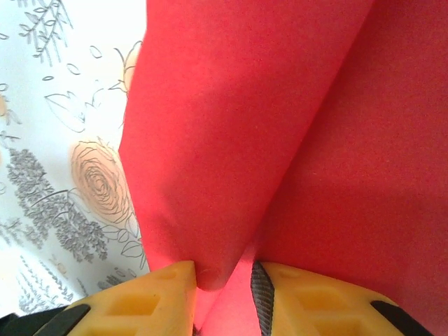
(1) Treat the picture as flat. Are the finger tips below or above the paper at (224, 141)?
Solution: below
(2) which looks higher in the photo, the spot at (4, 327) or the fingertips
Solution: the fingertips
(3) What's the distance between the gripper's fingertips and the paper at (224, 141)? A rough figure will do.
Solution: 2 inches
